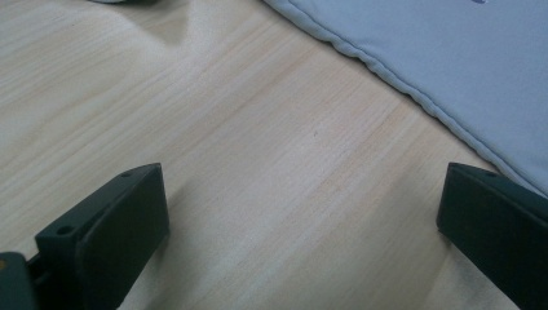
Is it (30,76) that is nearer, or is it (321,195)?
(321,195)

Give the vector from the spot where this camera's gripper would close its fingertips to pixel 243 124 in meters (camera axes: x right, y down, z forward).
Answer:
(-0.022, -0.020, 0.002)

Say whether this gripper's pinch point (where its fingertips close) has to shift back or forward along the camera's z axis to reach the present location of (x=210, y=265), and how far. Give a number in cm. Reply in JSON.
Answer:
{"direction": "back", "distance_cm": 2.2}

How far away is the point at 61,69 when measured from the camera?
5.08 inches

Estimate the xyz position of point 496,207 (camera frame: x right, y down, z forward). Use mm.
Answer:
(53, 13, 67)

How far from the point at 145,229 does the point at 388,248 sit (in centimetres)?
7.6

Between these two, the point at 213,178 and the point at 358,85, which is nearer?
the point at 213,178

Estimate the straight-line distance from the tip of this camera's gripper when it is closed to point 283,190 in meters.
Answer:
0.013

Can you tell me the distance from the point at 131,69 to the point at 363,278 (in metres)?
0.130

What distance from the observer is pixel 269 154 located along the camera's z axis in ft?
0.359

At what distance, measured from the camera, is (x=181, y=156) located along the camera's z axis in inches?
4.29

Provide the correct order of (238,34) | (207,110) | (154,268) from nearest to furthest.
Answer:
(154,268) < (207,110) < (238,34)

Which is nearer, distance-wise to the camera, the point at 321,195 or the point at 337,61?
the point at 321,195

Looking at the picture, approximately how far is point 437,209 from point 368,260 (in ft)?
0.105

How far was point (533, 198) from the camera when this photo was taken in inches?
2.53

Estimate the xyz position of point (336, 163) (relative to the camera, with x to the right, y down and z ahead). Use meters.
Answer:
(0.024, 0.003, 0.108)

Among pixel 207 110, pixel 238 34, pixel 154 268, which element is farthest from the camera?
pixel 238 34

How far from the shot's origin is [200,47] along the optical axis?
0.445 feet

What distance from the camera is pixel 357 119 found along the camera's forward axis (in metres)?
0.117

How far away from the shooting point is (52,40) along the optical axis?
0.137 meters

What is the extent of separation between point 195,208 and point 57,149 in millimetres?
63

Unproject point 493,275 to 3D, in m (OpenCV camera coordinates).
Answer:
(0.055, 0.030, 0.069)

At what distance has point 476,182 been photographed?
0.072 meters

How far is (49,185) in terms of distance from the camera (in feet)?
0.340

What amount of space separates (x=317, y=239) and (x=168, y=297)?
5.1 cm

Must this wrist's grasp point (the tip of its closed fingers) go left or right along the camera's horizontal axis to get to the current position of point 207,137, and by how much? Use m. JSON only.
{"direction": "left", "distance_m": 0.036}

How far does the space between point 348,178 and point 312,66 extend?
0.187 feet
